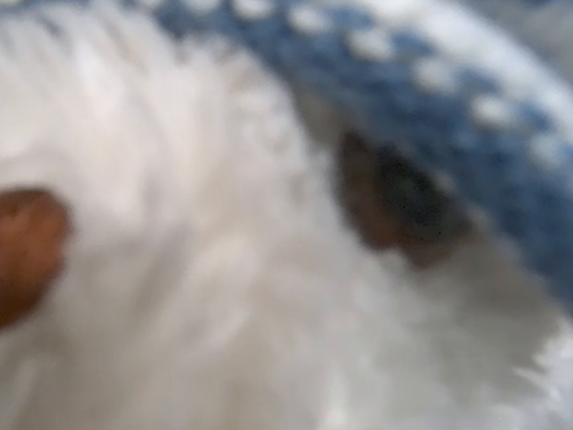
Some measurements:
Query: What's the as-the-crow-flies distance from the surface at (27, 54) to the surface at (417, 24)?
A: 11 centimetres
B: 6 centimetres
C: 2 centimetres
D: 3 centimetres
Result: D
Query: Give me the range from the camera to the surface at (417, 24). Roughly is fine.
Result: 5 centimetres
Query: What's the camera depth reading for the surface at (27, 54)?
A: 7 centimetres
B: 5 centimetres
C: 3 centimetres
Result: B
